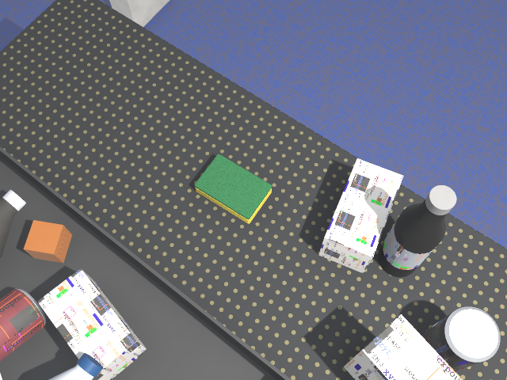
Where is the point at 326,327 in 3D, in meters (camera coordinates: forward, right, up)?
(0.821, 0.104, -0.194)

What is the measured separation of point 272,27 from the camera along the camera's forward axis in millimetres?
2206

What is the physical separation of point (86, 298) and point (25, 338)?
0.338 ft

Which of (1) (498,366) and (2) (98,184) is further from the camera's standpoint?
(2) (98,184)

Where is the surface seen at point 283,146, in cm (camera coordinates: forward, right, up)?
(93.6, 4.9, 7.1)

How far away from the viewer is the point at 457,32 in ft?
7.17

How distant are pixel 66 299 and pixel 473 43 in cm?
189.3

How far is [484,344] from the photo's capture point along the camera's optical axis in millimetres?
690

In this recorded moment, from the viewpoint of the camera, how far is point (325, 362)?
0.80m

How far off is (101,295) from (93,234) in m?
0.14

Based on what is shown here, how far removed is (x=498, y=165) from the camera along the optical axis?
1965mm

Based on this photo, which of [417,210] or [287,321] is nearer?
[417,210]

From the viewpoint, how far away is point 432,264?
33.66 inches

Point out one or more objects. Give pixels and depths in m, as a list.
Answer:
- box (360, 215): 0.798 m

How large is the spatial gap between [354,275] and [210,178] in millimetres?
260

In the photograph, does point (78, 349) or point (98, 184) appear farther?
point (98, 184)

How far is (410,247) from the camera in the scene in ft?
2.40

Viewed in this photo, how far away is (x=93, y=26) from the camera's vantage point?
103.6 centimetres
